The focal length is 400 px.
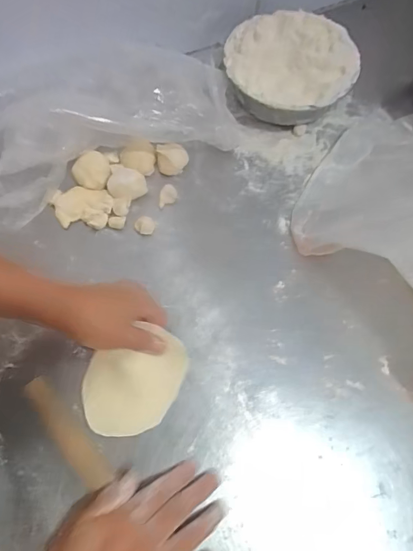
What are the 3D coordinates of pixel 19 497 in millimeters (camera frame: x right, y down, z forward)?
(-182, 216, 384)

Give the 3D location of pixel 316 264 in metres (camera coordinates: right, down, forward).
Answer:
(0.136, -0.014, 0.491)

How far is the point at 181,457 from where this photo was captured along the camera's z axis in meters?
0.397

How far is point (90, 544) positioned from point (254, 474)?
162mm

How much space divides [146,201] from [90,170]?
8.2cm

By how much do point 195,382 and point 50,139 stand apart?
339mm

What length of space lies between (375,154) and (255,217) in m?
0.185

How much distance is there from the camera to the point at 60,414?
40.8cm

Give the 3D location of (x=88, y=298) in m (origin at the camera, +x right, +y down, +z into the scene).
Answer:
(-0.105, 0.020, 0.353)

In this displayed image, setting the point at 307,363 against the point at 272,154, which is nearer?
the point at 307,363

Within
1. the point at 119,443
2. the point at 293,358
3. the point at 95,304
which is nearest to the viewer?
the point at 95,304

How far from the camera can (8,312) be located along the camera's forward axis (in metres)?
0.338

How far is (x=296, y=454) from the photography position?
40.6 cm

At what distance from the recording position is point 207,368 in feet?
1.413

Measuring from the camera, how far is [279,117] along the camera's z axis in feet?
1.780

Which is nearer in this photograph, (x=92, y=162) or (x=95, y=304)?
(x=95, y=304)

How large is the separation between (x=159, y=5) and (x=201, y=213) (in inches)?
13.87

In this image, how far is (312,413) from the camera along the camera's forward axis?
419mm

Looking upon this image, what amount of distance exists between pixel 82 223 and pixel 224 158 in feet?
0.687

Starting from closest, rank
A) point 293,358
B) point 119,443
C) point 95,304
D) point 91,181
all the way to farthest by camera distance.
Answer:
point 95,304
point 119,443
point 293,358
point 91,181

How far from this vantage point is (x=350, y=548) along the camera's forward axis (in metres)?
0.377

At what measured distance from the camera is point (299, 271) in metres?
0.486
